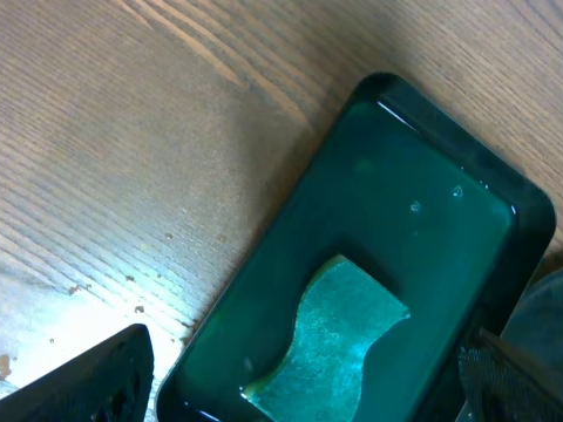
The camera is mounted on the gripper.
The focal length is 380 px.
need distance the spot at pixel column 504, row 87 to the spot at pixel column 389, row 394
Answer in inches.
10.7 in
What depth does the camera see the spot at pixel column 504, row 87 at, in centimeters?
31.3 cm
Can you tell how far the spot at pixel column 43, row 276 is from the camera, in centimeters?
25.4 cm
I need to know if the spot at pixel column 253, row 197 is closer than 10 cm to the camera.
no
